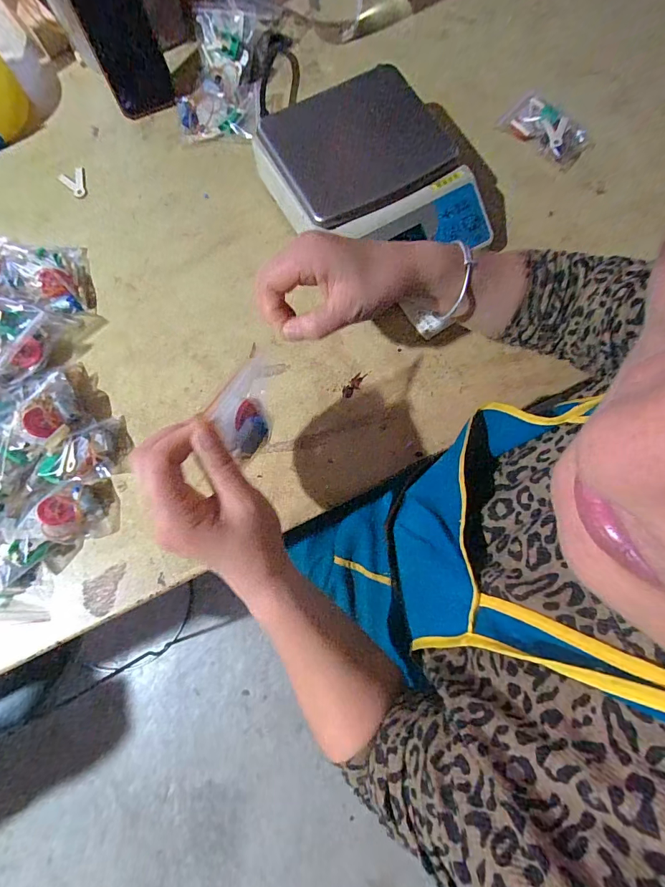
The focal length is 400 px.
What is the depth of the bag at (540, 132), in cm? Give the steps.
Edge pixels: (513, 108), (582, 152)
Physical size ≈ 10.7 cm
Size in pixels = √((582 − 513)² + (152 − 108)²) = 82 px
Depth = focal length × physical size ÷ size in pixels = 400 × 10.7 ÷ 82 = 52.2 cm
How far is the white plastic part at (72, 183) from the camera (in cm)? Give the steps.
Edge pixels: (78, 167), (78, 199)
Physical size ≈ 4.1 cm
Size in pixels = 199 − 167 = 32 px
Depth = focal length × physical size ÷ size in pixels = 400 × 4.1 ÷ 32 = 51.2 cm
